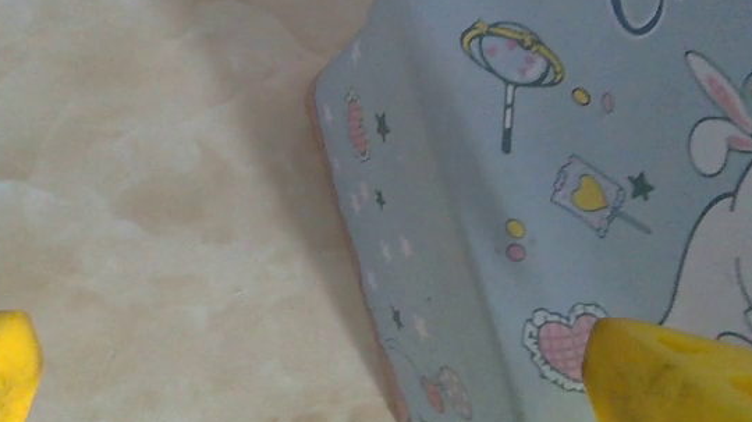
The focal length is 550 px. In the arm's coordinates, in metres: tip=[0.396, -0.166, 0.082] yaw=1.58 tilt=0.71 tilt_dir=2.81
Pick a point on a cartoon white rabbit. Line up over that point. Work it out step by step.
Cartoon white rabbit: pixel (716, 298)
Going straight down, the gripper lands at: (245, 308)
Gap right in the picture ~ 0.082 m
Gap up in the picture ~ 0.007 m
Picture right, in the arm's axes = (cos(yaw), sin(yaw)) = (cos(1.58), sin(1.58)) = (-0.009, 1.000)
Picture up, in the arm's axes = (-sin(yaw), cos(yaw)) = (-1.000, -0.009)
Move = gap right * picture right + gap up * picture up = 0.082 * (-0.009, 1.000) + 0.007 * (-1.000, -0.009) = (-0.008, 0.082) m
New position = tip + move = (0.396, -0.166) + (-0.008, 0.082) = (0.388, -0.084) m
Length of the move = sqrt((-0.008)**2 + 0.082**2) = 0.082 m
Lined up before moving (within 0.02 m)? 0.082 >= 0.02, so no
